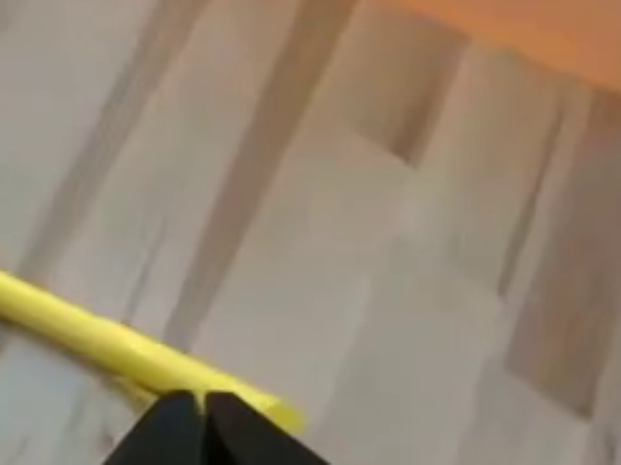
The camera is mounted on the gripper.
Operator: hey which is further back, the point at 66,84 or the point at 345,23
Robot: The point at 345,23.
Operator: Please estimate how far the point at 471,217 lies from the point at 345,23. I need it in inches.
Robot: 3.0 in.
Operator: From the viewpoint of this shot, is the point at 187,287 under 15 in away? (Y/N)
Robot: Y.
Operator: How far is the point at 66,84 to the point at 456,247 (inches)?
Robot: 5.3 in.
